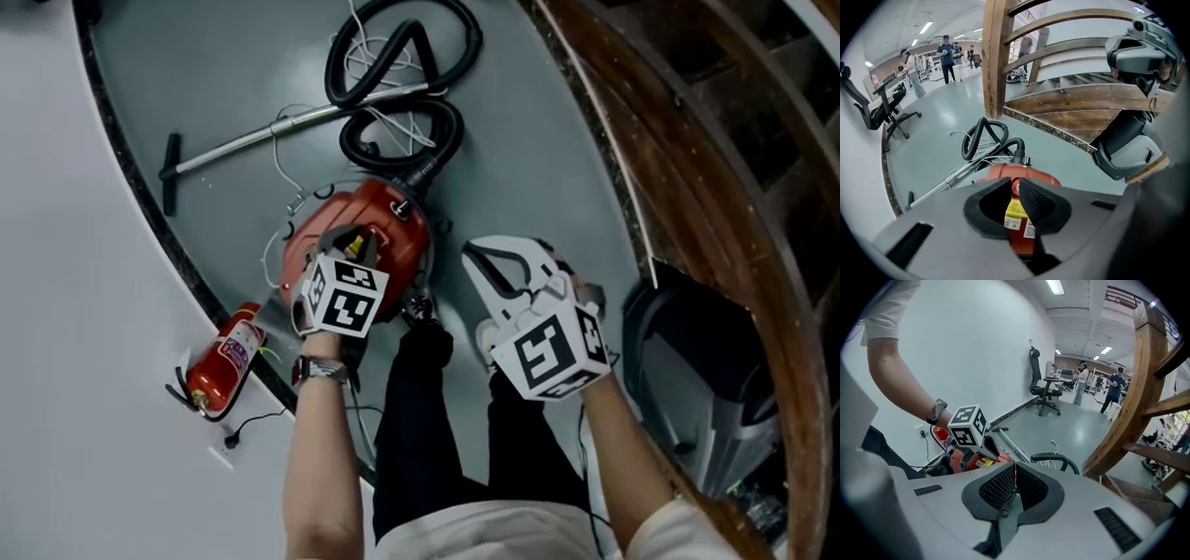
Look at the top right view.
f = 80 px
[request] Between the point at (988, 152) and the point at (970, 88), which is nearer the lens?
A. the point at (970, 88)
B. the point at (988, 152)
[reply] B
[request] In this picture, how far from the camera is the point at (1068, 200)?
A. 0.8 in
B. 0.4 in
C. 4.0 in
D. 1.8 in
[reply] D
[request] Where along the depth axis is the point at (945, 130), counting from the camera?
A. 44.3 in
B. 26.3 in
[reply] B
